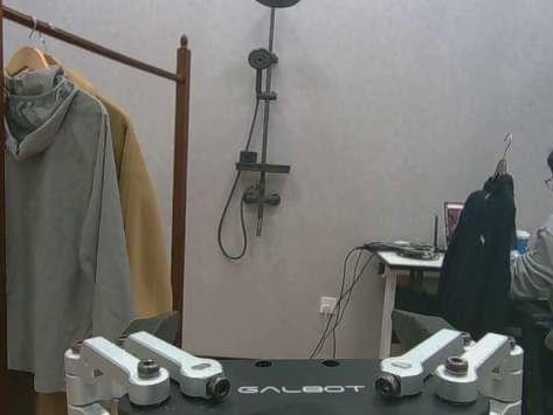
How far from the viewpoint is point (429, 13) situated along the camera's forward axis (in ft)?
7.788

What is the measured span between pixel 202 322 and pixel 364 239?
0.987 meters

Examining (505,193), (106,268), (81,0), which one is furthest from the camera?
(81,0)

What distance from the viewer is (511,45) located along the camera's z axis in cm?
239.0

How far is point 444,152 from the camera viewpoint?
243.9 cm

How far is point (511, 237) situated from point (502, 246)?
0.040m

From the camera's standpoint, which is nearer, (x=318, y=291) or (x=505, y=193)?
(x=505, y=193)

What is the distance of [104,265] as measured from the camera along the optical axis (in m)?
0.870

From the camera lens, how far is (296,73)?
239.9cm

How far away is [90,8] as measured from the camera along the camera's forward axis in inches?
92.84

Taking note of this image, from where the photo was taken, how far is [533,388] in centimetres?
146.6

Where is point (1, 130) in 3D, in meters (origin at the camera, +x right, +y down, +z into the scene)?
(-0.540, -0.152, 0.886)

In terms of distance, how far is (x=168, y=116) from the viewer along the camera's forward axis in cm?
241.3

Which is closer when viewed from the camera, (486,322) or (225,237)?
(486,322)

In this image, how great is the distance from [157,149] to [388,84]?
125.3 cm

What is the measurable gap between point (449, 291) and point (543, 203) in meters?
1.179

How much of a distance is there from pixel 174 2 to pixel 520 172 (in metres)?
2.002

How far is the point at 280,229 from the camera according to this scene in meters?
2.472

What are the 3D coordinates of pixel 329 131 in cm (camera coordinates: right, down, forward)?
(27.3, -39.6, 242.7)

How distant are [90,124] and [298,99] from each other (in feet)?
5.305

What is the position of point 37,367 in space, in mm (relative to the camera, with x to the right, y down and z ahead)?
(-492, 331, 925)

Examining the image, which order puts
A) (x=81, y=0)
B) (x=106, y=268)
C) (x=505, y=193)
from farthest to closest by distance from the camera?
(x=81, y=0) > (x=505, y=193) > (x=106, y=268)

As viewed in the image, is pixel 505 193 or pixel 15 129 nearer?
pixel 15 129
